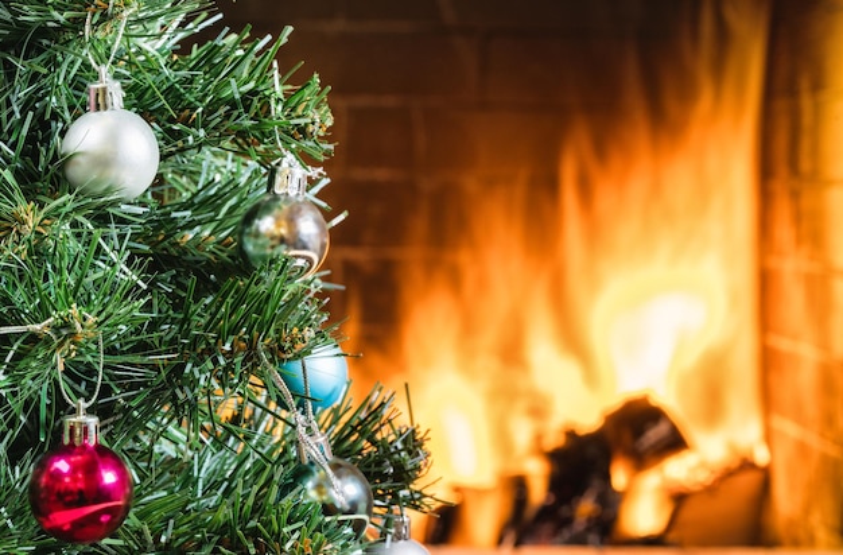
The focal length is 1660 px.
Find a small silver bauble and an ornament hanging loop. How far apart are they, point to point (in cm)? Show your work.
Small silver bauble: at (109, 147), depth: about 59.8 cm
Ornament hanging loop: at (97, 387), depth: about 56.5 cm
Offset across the image: about 8.4 cm
Depth offset = 59.8 - 56.5 = 3.3 cm
Total distance = sqrt(offset across the image^2 + depth offset^2) = sqrt(8.4^2 + 3.3^2) = 9.0 cm
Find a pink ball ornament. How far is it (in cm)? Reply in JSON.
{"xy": [81, 486], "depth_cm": 56.4}
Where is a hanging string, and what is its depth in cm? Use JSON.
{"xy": [305, 425], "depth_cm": 64.5}
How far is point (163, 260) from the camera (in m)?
0.668
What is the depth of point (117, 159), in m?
0.600
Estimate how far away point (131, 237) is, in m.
0.652
